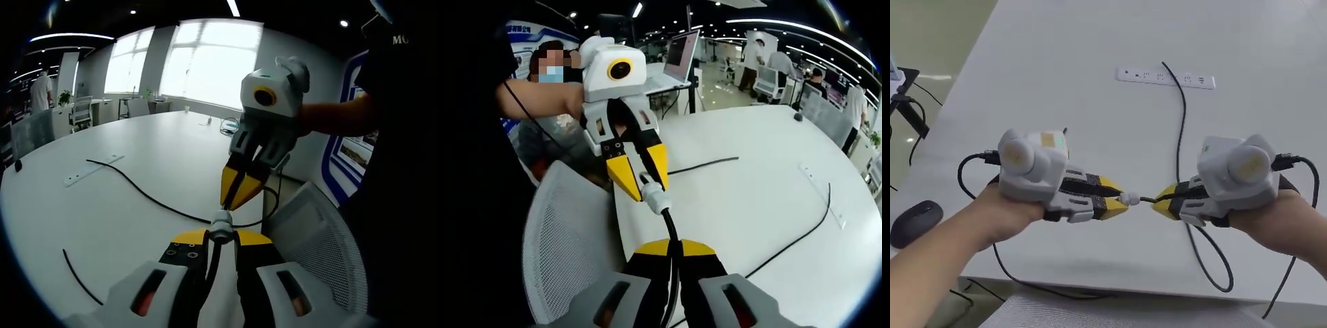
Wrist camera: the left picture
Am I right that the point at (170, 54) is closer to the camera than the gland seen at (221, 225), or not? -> no
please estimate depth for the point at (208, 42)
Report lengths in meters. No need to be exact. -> 1.88
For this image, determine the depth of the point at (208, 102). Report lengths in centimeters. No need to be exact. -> 234
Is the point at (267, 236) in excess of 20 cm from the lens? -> yes
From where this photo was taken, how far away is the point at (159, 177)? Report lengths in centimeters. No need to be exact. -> 45
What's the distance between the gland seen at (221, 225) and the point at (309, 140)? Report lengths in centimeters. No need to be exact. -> 243
